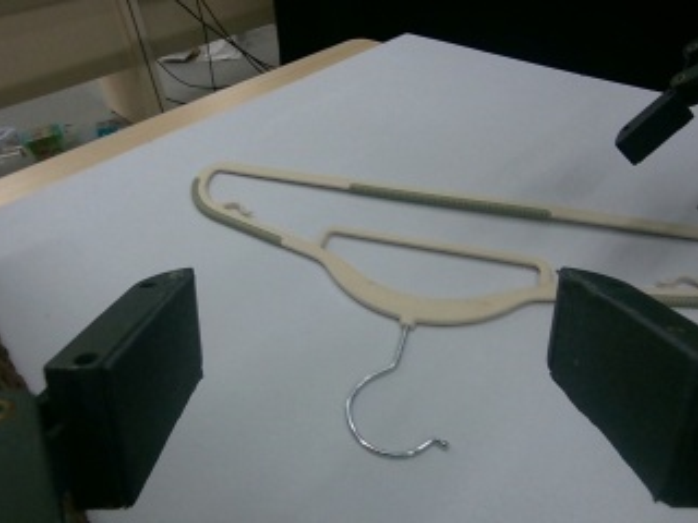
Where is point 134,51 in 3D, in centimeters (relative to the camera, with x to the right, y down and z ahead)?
(-67.0, -65.6, 145.3)

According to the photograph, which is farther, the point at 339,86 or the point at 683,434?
the point at 339,86

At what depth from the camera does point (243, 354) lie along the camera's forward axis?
27.0 cm

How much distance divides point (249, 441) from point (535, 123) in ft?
1.254

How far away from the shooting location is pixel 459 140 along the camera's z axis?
17.00 inches

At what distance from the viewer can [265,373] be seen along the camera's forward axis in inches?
10.23

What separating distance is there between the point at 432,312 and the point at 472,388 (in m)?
0.053

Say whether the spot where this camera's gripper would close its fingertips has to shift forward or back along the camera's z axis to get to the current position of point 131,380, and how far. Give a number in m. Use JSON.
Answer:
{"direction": "back", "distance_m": 0.044}

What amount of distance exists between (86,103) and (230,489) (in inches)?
84.66

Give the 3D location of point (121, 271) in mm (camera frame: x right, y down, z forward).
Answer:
(-160, 7, 327)

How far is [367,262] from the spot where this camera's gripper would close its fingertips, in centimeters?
20.7

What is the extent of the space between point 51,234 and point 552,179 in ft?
1.301

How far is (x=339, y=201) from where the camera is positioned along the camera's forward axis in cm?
37.3

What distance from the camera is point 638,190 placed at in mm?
365

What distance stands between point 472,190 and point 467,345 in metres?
0.151

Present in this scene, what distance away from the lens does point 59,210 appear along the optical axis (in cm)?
38.4

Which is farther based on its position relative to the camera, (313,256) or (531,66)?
(531,66)

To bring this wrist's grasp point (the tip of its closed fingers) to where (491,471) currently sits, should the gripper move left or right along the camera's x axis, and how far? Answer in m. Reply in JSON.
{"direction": "right", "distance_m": 0.058}

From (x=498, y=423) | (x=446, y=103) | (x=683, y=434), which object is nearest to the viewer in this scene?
(x=683, y=434)

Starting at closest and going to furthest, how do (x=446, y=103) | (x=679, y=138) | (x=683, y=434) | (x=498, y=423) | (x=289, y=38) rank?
(x=683, y=434) → (x=498, y=423) → (x=679, y=138) → (x=446, y=103) → (x=289, y=38)

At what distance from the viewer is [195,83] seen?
80.39 inches

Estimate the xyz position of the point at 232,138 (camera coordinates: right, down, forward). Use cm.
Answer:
(-11.3, -11.9, 45.6)

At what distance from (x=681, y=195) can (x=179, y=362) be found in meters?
0.395

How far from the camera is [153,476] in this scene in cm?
22.0

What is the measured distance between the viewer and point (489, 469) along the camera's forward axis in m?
0.216

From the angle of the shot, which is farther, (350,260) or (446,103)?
(446,103)

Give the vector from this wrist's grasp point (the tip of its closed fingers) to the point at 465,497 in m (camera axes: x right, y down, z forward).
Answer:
(0.044, 0.096, 0.094)
